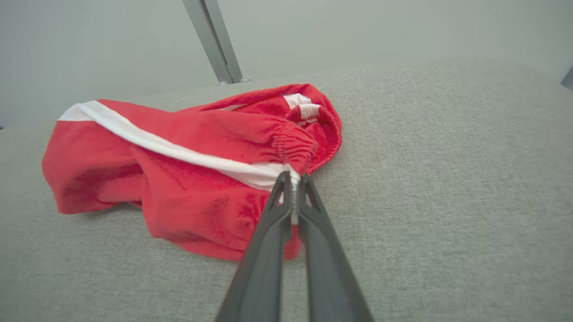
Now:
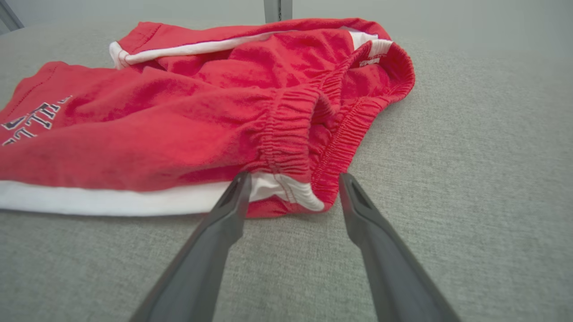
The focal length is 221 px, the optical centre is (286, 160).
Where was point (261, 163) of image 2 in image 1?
moved
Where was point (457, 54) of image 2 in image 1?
[371, 92]
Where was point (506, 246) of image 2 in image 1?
out of view
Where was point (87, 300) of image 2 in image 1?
out of view
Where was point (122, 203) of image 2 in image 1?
out of view
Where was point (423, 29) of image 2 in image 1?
[363, 43]
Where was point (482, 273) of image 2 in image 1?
out of view
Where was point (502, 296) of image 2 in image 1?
out of view
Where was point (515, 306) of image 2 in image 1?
out of view
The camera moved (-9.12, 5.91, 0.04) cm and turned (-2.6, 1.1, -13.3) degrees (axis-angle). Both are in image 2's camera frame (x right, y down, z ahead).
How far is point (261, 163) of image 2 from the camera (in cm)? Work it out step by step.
Match in image 1: it moved, so can't triangulate
Depth by eye ≈ 10.4 cm
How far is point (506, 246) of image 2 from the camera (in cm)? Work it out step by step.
Match in image 1: out of view, so can't triangulate
Depth by eye ≈ 11.2 cm
